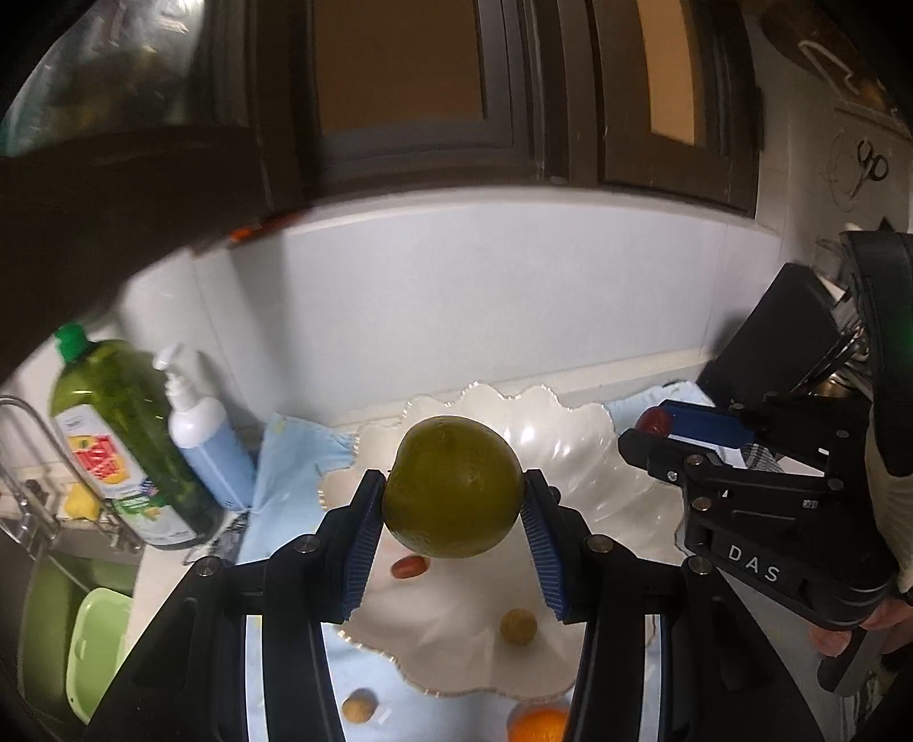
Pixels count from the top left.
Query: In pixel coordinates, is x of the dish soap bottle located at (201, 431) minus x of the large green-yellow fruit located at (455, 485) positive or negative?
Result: negative
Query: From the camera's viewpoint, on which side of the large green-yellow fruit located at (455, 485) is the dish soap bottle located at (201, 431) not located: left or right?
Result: right
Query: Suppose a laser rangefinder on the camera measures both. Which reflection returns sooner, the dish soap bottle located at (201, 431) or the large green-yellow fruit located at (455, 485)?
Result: the large green-yellow fruit
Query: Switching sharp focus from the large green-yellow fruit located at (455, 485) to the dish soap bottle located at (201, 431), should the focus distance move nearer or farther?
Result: farther
